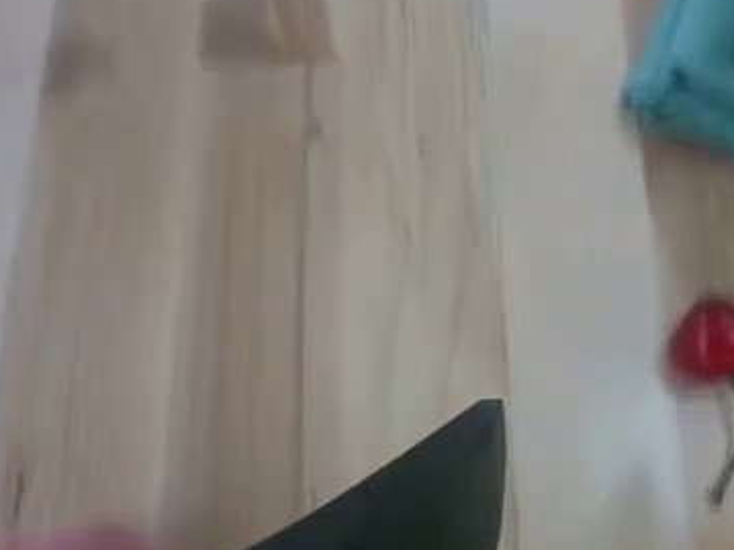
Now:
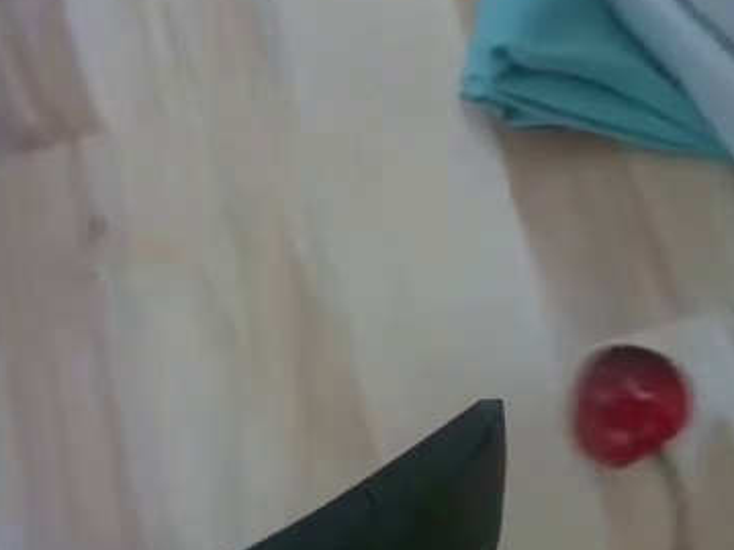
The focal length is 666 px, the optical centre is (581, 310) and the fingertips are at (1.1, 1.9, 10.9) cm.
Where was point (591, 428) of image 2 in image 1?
[683, 353]
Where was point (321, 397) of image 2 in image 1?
[471, 300]
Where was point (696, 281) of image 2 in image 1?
out of view
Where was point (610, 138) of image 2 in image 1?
[729, 155]
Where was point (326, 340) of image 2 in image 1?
[482, 259]
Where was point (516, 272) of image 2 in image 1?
[639, 239]
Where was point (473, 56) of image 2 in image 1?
[638, 76]
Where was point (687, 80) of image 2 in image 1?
out of view
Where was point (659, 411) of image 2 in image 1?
out of view
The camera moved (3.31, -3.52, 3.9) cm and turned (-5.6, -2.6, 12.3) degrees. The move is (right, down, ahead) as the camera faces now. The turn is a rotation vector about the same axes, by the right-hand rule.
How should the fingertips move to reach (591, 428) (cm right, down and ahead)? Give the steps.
Same point in image 1: (683, 353)
Lens distortion: small
Without the rotation = (683, 353) rotated by (5.6, 2.6, -12.3) degrees = (714, 262)
Shift in y = 262 − 428 = -166 px
Pixels from centre = 262 − 310 = -48 px
Depth = (focal length × move down − pixels from centre × move ahead) / shift = (666 × (-3.52) − (-48) × 3.9) / (-166) = (-2344.32 − (-187.2)) / (-166) = -2157.12 / (-166) = 13.0 cm
Right of the camera = (x − centre x) × depth / focal length = (591 − 581) × 13.0 / 666 = 0.2 cm
Down from the camera = (y − centre y) × depth / focal length = (428 − 310) × 13.0 / 666 = 2.3 cm
From the fingertips = (right, down, depth) − fingertips = (0.2, 2.3, 13.0) − (1.1, 1.9, 10.9) = (-0.9, 0.4, 2.1) cm
Between the fingers? no
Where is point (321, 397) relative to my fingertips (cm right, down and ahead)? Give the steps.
Same point in image 1: (471, 300)
Lens distortion: small
Without the rotation = (471, 300) rotated by (5.6, 2.6, -12.3) degrees = (495, 256)
Shift in x = 495 − 321 = 174 px
Pixels from centre = 495 − 581 = -86 px
Depth = (focal length × move right − pixels from centre × move ahead) / shift = (666 × 3.31 − (-86) × 3.9) / 174 = (2204.46 − (-335.4)) / 174 = 2539.86 / 174 = 14.6 cm
Right of the camera = (x − centre x) × depth / focal length = (321 − 581) × 14.6 / 666 = -5.7 cm
Down from the camera = (y − centre y) × depth / focal length = (397 − 310) × 14.6 / 666 = 1.9 cm
From the fingertips = (right, down, depth) − fingertips = (-5.7, 1.9, 14.6) − (1.1, 1.9, 10.9) = (-6.8, 0.0, 3.7) cm
Between the fingers? no
